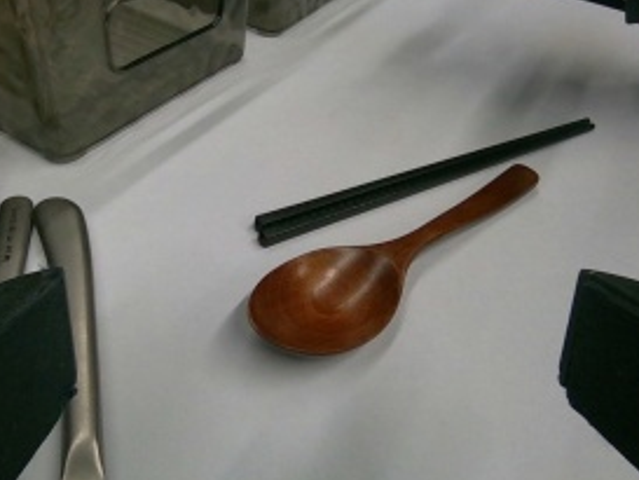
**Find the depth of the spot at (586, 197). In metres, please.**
Approximately 0.278 m.

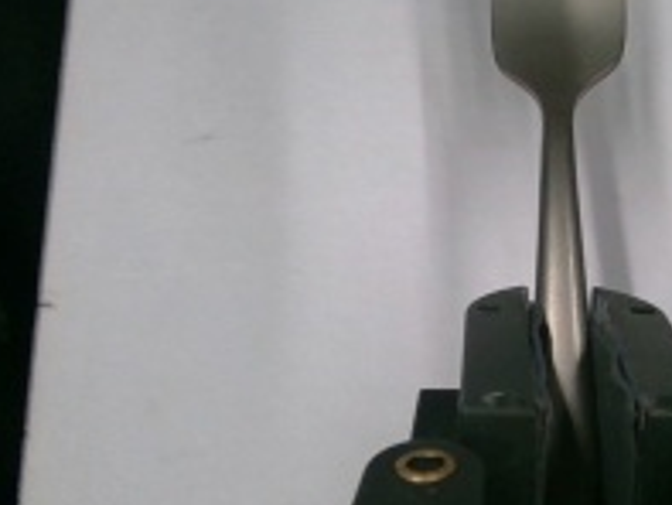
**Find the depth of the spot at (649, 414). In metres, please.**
Approximately 0.065 m.

